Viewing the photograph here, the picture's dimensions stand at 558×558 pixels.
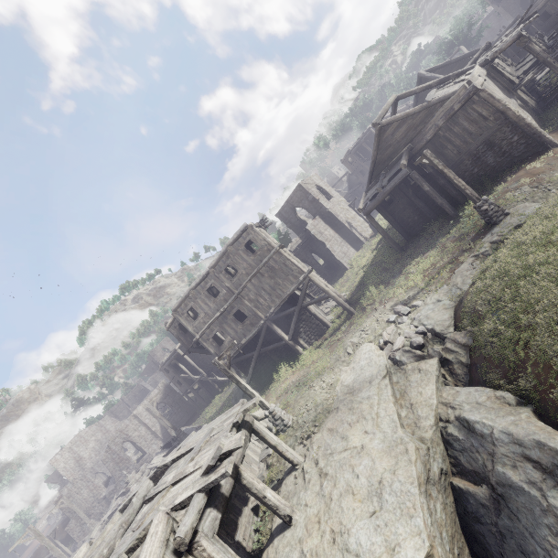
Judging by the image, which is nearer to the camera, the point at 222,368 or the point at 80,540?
the point at 222,368

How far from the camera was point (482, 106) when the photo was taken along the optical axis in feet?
53.8

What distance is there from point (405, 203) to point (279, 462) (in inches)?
753

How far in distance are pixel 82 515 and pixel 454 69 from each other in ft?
180

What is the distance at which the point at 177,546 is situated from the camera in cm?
576

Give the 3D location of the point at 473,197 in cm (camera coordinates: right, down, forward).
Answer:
(932, -393, 1386)

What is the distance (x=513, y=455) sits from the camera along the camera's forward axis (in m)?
6.40

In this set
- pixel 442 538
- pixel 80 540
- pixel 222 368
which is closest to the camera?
pixel 442 538

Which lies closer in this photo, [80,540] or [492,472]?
[492,472]

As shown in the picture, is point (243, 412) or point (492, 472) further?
point (243, 412)

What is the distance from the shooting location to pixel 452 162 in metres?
18.8

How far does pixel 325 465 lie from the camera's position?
953 cm

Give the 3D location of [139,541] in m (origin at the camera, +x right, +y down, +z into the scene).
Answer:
(-2.93, 5.50, 6.27)

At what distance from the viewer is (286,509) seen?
8371 millimetres

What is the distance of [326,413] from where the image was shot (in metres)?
12.7

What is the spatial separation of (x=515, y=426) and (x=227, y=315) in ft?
59.3

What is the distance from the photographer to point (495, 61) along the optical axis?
2237cm

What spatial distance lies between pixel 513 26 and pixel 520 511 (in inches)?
1806

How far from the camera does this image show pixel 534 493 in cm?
582

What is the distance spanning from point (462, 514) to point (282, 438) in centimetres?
759

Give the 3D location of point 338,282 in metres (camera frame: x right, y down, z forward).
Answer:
(6.92, 0.35, 33.66)

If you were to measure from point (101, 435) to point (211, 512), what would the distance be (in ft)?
225

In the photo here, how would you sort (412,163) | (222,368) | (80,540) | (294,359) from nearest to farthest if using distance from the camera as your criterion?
(222,368), (412,163), (294,359), (80,540)
